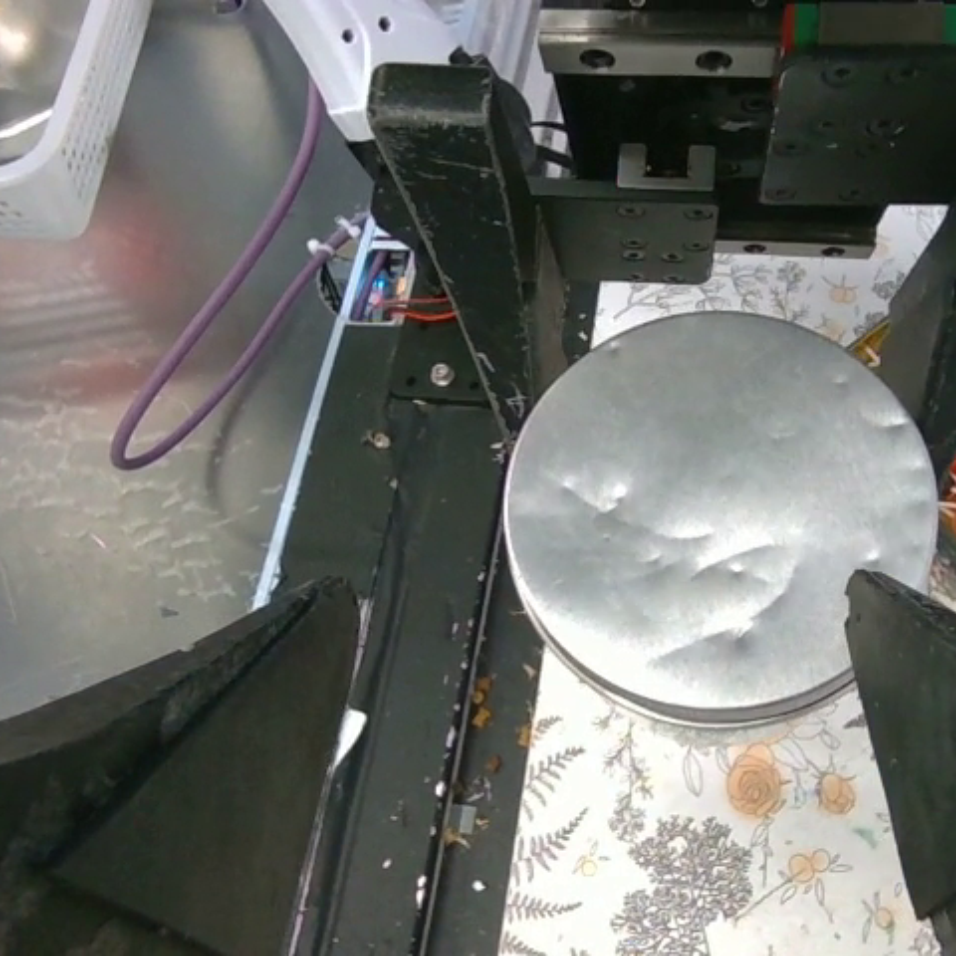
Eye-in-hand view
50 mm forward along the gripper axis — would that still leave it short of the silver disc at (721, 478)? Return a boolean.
False
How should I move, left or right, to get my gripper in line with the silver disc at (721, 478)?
That's right.
